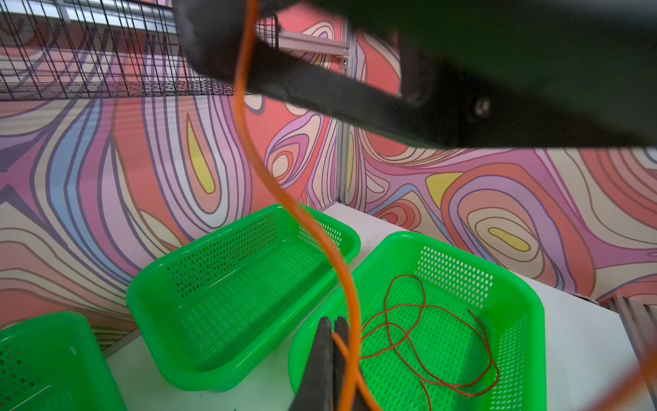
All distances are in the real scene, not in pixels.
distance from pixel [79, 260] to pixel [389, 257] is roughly 52.4 cm
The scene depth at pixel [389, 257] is 48.2 cm.
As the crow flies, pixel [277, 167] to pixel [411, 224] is 45.8 cm.
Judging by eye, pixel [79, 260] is 34.8 cm from the camera.
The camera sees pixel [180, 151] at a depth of 42.0 cm.
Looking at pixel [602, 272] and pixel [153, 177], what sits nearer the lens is pixel [153, 177].
